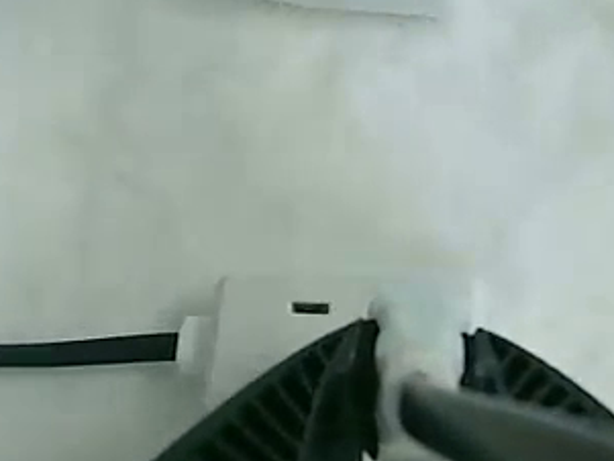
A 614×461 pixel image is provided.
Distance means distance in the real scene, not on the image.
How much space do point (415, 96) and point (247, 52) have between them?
0.125 ft

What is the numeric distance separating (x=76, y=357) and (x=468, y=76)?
0.326 ft

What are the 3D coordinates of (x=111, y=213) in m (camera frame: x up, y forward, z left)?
(0.004, 0.199, 0.039)

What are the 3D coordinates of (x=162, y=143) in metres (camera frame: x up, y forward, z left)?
(0.018, 0.202, 0.030)

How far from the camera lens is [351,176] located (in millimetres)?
196

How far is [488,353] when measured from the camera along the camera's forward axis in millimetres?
122

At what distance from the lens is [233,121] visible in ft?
0.664

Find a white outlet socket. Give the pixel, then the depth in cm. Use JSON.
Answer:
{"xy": [270, 333], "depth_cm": 16.8}

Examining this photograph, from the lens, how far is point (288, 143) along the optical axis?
20.0cm

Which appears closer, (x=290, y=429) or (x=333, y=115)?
(x=290, y=429)

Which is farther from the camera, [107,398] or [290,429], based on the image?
[107,398]

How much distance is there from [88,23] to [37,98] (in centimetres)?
2.0

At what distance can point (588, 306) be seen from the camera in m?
0.182

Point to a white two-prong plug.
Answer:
[417, 337]

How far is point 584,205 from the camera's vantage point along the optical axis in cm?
18.9

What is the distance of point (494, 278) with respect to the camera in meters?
0.186

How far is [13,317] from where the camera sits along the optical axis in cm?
19.4

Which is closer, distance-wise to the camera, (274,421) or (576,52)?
(274,421)
